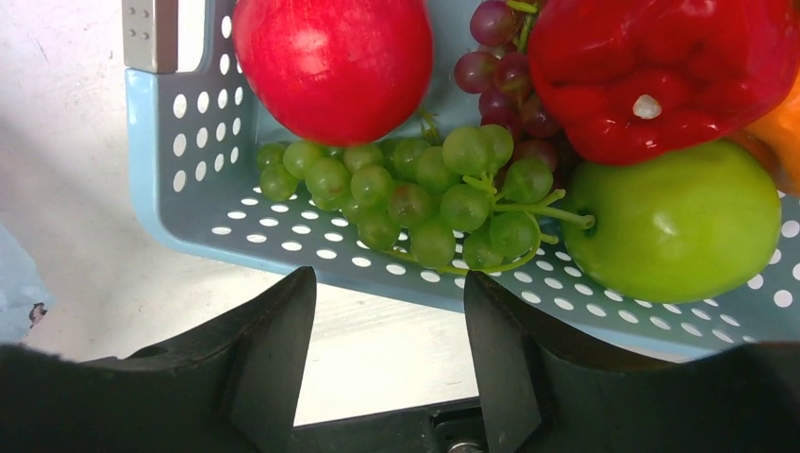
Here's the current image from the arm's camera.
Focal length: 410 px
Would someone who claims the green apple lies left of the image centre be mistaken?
Yes.
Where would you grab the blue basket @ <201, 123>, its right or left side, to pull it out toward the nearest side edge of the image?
Left.
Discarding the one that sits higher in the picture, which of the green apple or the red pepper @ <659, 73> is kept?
The green apple.
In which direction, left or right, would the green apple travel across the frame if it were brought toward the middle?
Left.
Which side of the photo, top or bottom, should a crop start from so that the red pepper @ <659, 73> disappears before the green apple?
Top.
